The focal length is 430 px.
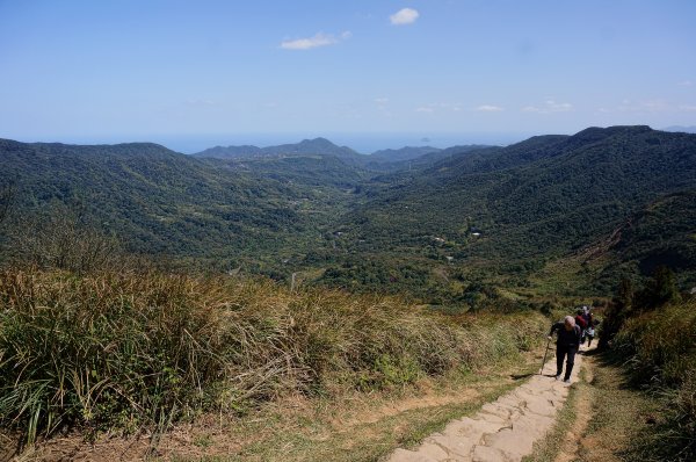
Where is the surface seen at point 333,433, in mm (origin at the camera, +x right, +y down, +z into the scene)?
(-157, 2191, 4672)

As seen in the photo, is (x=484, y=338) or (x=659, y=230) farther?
(x=659, y=230)

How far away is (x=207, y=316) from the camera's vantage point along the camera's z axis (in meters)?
4.83

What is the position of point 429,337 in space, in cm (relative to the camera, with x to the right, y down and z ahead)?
(140, 182, 741)

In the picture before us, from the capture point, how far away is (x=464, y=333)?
837 cm

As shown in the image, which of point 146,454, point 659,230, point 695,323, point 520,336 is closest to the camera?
point 146,454

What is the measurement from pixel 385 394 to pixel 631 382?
443cm

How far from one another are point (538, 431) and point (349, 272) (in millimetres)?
74141

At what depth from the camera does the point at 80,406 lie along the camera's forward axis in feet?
12.9

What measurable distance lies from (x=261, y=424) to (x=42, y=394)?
203cm

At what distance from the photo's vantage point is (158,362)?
4.41 meters

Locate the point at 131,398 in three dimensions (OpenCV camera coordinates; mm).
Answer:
(-2069, 1603, 4129)

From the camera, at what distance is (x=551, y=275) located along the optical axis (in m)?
69.6

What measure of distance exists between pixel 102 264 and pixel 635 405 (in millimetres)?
10110

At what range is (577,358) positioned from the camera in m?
11.3

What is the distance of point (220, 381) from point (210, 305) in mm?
838

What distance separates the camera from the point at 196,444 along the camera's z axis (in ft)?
13.2

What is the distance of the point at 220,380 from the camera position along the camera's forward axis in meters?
4.79

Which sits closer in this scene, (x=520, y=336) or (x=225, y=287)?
(x=225, y=287)

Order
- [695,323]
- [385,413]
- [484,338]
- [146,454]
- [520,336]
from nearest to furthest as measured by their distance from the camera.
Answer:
[146,454]
[385,413]
[695,323]
[484,338]
[520,336]

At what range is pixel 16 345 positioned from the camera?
3.90m

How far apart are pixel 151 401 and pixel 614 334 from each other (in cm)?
1214

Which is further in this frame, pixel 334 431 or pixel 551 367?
pixel 551 367
